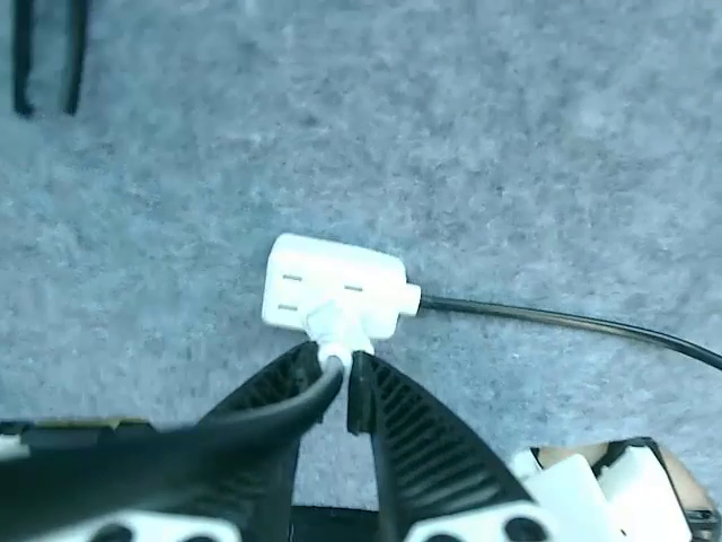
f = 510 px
Input: How far away from the viewer does pixel (675,247) sit?
A) 27.0 cm
B) 19.2 cm
Output: B) 19.2 cm
Input: Pixel (569,132) and pixel (305,28): distance?
A) 94.3 cm
B) 20.3 cm
C) 9.4 cm
D) 43.7 cm
Output: C) 9.4 cm
Input: Checking: how far is pixel (239,159) from pixel (329,505)?
A) 16.6 cm
B) 28.2 cm
Output: A) 16.6 cm
Input: Could you estimate how far pixel (24,159) is from the camera?
A) 17.9 cm
B) 4.3 cm
C) 8.8 cm
Output: A) 17.9 cm
Input: farther from camera: pixel (433,84) or pixel (329,505)?
A) pixel (329,505)
B) pixel (433,84)
Output: A) pixel (329,505)
